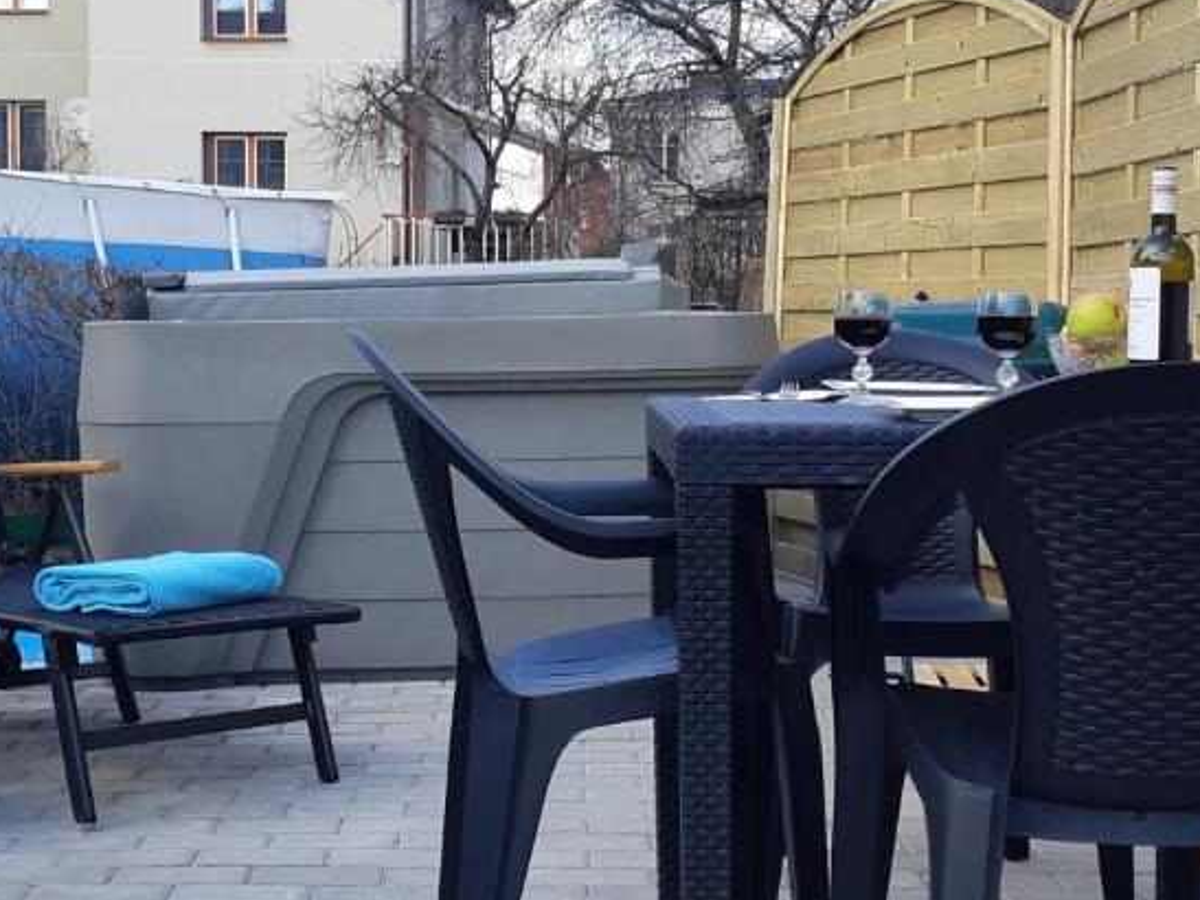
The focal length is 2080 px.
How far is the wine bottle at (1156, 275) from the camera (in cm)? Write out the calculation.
Endpoints: (1165, 165), (1157, 361)
Real size ≈ 26.3 cm
Size in pixels = √((1165 - 1157)² + (361 - 165)²) = 196 px
Depth = focal length × real size / size in pixels = 2080 × 26.3 / 196 = 279.1 cm
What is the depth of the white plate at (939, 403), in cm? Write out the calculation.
Endpoints: (875, 401), (990, 398)
Real size ≈ 16.1 cm
Size in pixels = √((990 - 875)² + (401 - 398)²) = 115 px
Depth = focal length × real size / size in pixels = 2080 × 16.1 / 115 = 291.2 cm
